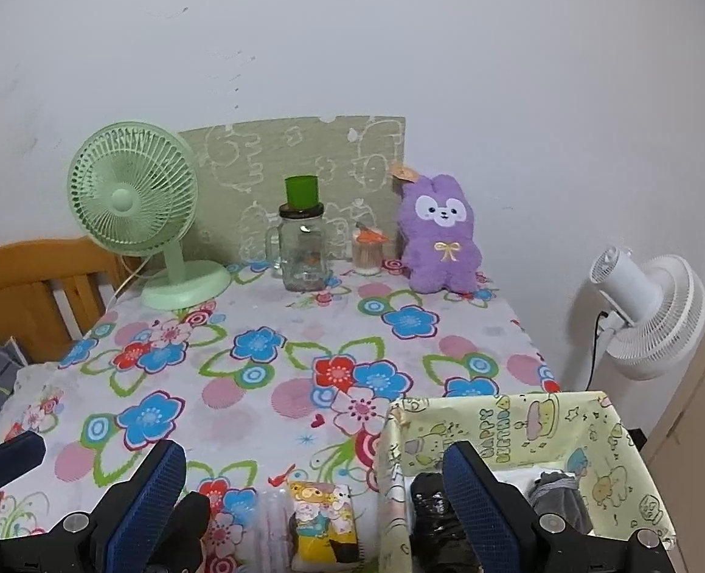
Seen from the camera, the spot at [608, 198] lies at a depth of 27.4 inches.
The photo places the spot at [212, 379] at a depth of 16.7 inches.
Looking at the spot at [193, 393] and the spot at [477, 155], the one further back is the spot at [477, 155].
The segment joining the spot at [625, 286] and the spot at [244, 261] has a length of 30.4 inches.
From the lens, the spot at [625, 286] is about 23.4 inches away.
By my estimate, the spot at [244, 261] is 29.5 inches from the camera.
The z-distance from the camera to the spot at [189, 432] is 13.6 inches.
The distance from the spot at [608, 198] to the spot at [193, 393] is 35.3 inches.
